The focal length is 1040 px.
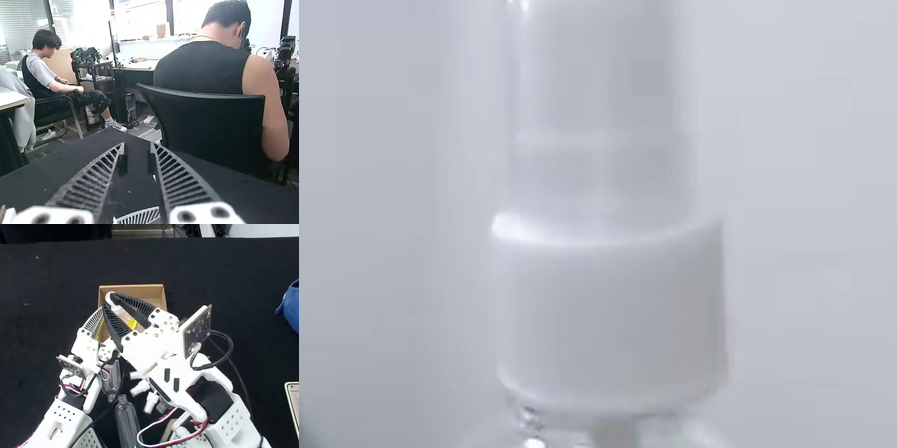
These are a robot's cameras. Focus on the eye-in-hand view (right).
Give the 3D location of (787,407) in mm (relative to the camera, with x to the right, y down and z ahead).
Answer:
(213, 207, 1176)

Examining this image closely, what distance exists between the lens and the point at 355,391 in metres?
1.985

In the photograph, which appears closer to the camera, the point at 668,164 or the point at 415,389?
the point at 668,164

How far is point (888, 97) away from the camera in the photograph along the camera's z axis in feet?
3.622

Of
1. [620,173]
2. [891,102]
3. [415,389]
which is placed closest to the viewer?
[620,173]

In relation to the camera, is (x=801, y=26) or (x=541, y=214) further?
(x=801, y=26)

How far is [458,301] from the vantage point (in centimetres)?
182.7

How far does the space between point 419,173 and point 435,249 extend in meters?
0.143

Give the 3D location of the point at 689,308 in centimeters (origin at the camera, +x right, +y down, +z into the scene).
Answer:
(0.9, 0.8, 10.3)

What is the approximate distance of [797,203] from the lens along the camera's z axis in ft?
3.909

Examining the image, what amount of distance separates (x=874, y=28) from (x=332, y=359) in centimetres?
128.9

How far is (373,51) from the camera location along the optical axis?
78.31 inches

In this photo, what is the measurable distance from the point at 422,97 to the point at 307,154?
0.316 meters

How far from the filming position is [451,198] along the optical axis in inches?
72.91

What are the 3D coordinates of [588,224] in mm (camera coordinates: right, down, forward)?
(-1, 0, 101)

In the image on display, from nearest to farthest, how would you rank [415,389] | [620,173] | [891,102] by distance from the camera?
1. [620,173]
2. [891,102]
3. [415,389]

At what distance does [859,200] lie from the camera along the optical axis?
1.123 metres

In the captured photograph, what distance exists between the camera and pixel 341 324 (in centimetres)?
200.9

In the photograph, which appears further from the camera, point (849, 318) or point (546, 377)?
point (849, 318)

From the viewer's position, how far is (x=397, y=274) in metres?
1.934

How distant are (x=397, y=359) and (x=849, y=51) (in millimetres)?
1097

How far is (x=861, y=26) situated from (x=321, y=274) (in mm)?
1252

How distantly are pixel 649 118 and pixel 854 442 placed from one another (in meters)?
1.054
